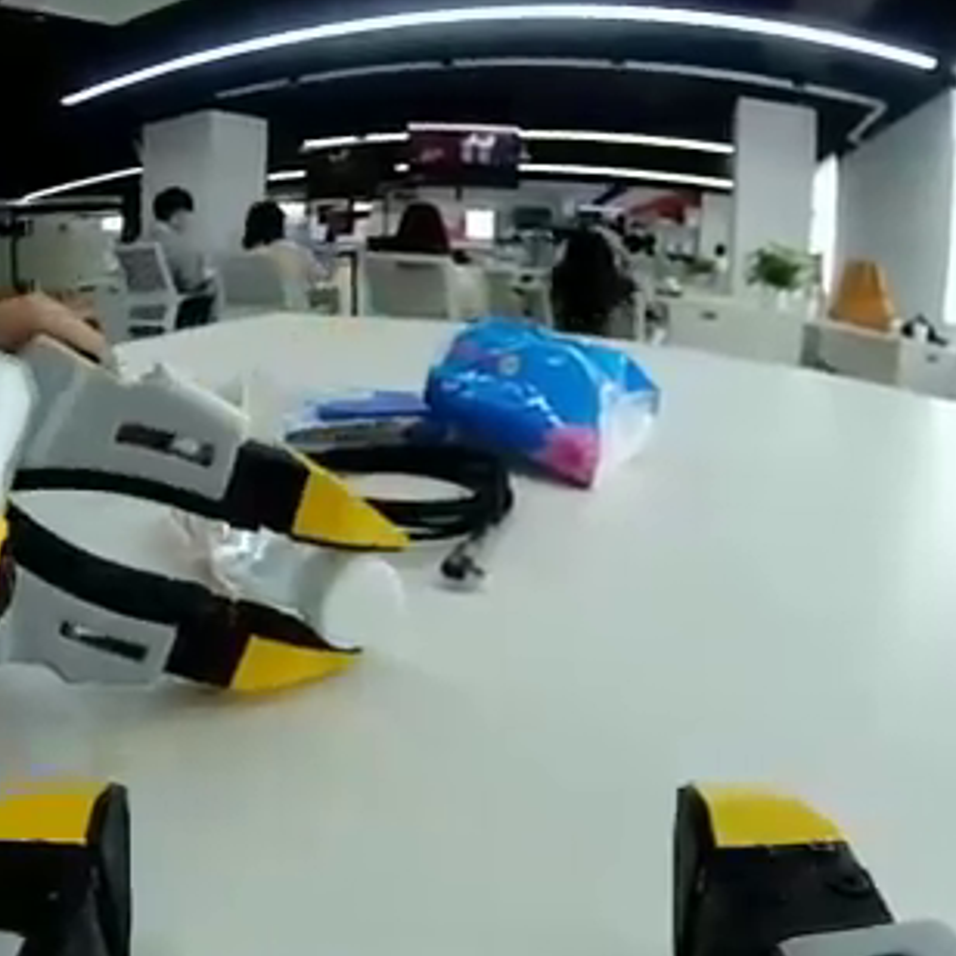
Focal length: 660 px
the blue plastic bag real-world length (mm) = 149
the blue plastic bag depth (from camera) (mm) = 404
